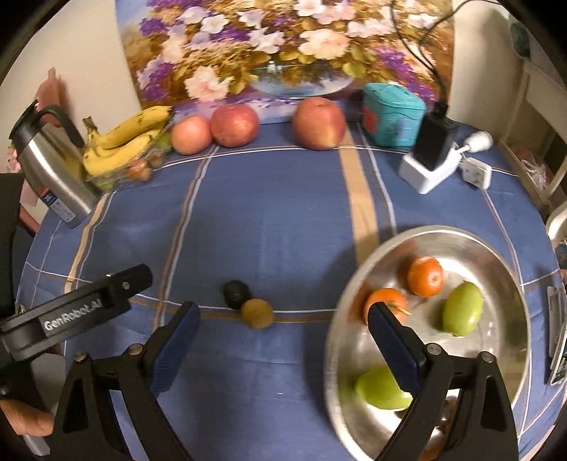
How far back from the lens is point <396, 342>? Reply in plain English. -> Its depth is about 75 millimetres.
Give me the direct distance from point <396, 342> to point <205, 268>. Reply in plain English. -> Estimated: 189 millimetres.
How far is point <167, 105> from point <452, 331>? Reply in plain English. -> About 522 millimetres apart.
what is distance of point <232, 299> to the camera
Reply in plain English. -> The camera is 177 millimetres from point <232, 299>.
